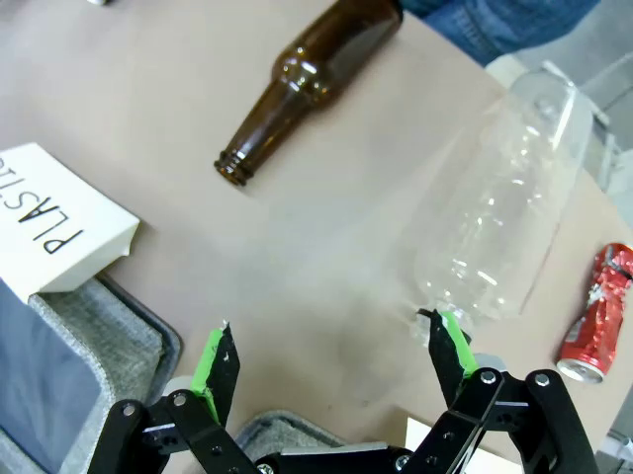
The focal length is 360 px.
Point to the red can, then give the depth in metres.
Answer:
(594, 313), 0.248 metres

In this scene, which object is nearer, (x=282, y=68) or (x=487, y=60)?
(x=282, y=68)

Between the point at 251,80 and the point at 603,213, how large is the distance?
37.2 centimetres

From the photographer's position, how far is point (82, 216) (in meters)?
0.19

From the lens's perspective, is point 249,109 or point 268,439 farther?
point 249,109

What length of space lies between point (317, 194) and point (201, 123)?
10.4 cm

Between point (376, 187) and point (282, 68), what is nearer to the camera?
point (282, 68)

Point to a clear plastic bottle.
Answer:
(503, 197)

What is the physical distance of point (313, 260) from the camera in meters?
0.25

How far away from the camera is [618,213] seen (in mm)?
299

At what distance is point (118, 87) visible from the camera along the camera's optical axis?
0.812 ft

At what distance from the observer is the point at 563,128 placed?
0.29 metres

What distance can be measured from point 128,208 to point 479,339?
0.953 ft

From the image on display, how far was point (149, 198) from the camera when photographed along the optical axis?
243 mm

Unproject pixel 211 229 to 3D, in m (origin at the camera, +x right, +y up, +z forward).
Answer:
(-0.075, 0.010, 0.247)

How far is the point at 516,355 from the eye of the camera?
0.871 feet

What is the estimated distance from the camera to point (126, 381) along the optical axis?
6.00 inches

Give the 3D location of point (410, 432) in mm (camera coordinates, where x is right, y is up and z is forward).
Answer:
(63, -126, 212)

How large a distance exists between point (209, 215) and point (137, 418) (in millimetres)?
179
